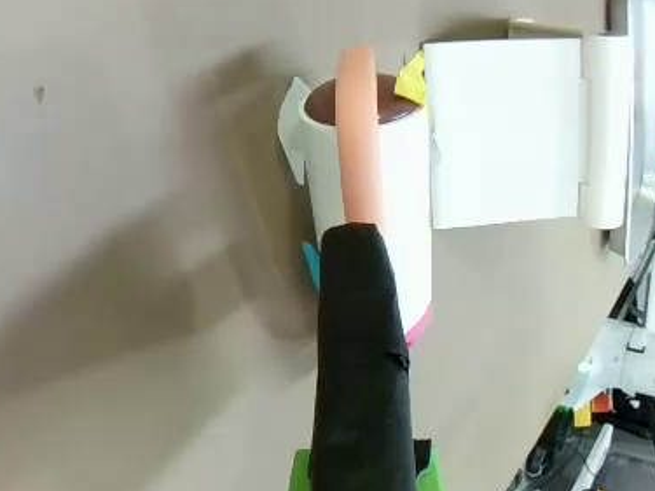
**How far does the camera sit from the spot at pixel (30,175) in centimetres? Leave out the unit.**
16

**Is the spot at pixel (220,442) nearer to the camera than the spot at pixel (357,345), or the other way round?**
spot at pixel (357,345)

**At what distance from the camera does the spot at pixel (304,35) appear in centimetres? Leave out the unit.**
24

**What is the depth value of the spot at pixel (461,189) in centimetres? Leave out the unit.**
34

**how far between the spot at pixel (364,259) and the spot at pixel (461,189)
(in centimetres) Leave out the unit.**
19

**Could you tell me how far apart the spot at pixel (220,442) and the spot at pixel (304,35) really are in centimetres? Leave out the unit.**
16

